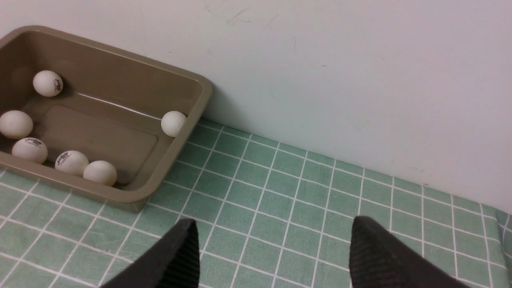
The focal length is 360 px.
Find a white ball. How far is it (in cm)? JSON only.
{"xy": [47, 82], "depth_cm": 55.1}
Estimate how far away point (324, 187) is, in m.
0.57
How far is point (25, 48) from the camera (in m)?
0.54
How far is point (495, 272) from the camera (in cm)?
52.6
